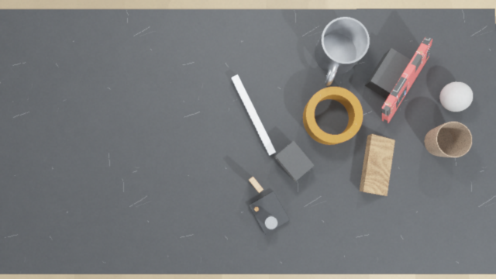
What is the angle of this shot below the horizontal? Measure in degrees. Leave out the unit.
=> 85
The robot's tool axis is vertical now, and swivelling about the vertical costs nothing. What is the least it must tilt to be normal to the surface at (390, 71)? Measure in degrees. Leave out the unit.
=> 0
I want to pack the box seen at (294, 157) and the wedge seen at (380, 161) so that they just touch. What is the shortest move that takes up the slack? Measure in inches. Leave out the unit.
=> 3.9
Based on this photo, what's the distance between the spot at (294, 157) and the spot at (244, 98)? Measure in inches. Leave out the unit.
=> 6.0
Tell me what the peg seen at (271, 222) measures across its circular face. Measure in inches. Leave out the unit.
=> 0.9
